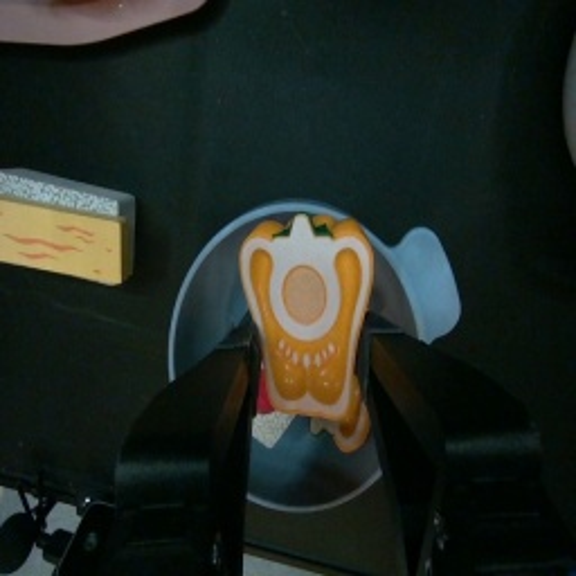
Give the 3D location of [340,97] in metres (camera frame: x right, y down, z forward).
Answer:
(0.028, -0.078, 0.194)

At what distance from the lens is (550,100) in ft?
0.605

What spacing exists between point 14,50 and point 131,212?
0.315 ft

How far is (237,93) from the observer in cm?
19.9

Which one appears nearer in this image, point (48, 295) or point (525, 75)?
point (525, 75)

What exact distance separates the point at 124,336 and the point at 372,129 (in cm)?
19.0

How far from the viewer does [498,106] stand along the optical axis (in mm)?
187

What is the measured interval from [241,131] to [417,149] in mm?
99

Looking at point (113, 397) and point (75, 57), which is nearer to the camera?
point (75, 57)

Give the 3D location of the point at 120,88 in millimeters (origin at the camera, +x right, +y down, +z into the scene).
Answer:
(-99, -86, 205)

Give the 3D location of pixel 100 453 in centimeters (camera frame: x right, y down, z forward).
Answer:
(-14.6, 9.6, 26.9)

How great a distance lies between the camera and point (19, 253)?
0.208 metres

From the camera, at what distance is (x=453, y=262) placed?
209mm

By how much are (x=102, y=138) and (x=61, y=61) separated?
0.124 feet

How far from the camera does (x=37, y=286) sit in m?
0.241

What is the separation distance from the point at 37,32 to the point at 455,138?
0.777 feet

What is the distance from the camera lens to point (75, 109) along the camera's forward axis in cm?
21.0

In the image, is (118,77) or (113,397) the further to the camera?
(113,397)

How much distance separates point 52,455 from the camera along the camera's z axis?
27.5 cm

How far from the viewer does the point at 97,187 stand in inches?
8.57

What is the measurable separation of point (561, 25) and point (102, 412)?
0.333m
